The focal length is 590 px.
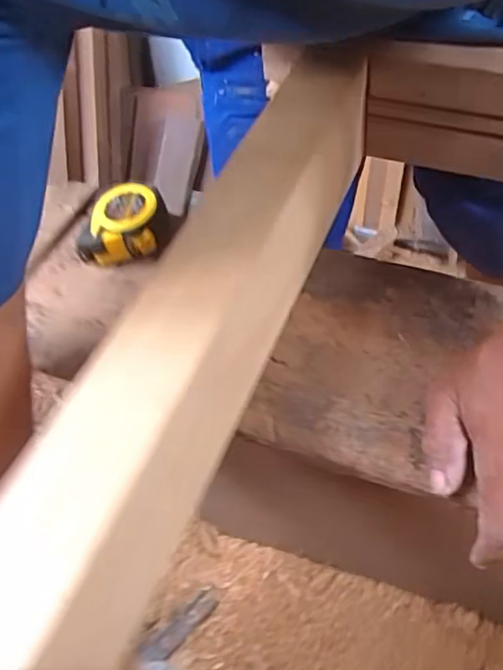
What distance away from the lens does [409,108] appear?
50.3 cm

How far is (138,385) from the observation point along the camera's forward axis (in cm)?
31.3

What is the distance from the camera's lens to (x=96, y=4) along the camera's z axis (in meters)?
0.25

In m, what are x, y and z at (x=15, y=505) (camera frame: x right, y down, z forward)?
(-0.109, 0.079, 0.282)

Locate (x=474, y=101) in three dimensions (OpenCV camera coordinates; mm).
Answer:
(185, -193, 467)

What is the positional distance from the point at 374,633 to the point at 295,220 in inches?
21.33

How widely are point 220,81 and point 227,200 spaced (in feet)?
0.98

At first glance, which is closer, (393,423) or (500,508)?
(500,508)

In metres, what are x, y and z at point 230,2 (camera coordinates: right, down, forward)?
(-0.011, -0.178, 0.306)

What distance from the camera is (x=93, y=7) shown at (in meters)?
0.25

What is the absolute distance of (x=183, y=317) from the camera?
1.090 ft

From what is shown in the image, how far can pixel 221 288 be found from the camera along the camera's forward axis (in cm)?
34.1

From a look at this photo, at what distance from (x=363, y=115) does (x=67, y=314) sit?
1.044 ft

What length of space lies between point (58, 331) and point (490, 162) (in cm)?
42.3

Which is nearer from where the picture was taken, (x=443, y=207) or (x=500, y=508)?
(x=500, y=508)

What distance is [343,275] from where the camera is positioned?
483 mm

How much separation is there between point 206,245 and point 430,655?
1.892ft

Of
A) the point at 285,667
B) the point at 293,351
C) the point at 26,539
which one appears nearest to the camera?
the point at 26,539

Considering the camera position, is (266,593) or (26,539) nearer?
(26,539)

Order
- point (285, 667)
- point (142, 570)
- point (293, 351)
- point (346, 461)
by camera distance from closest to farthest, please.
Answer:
point (142, 570) < point (346, 461) < point (293, 351) < point (285, 667)

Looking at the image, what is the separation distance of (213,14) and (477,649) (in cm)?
69.2

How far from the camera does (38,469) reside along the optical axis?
292mm

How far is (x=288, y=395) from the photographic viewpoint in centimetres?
41.8
